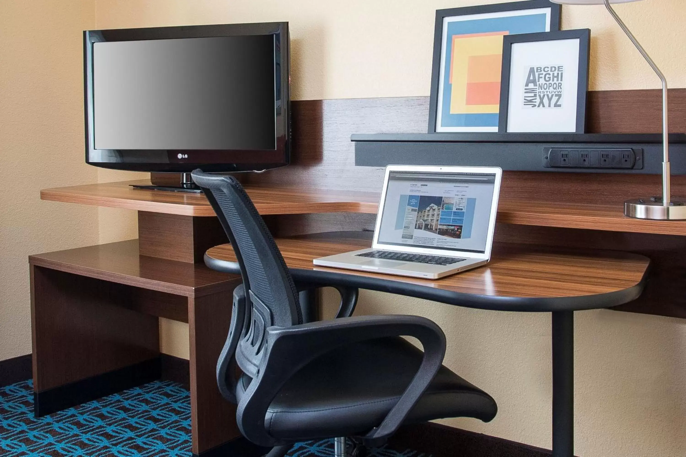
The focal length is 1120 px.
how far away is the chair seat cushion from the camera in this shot 2.38 meters
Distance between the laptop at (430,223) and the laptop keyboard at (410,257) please 0.14 meters
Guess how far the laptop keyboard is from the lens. 2.68 meters
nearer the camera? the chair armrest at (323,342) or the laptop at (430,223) The chair armrest
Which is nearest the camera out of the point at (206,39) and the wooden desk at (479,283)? The wooden desk at (479,283)
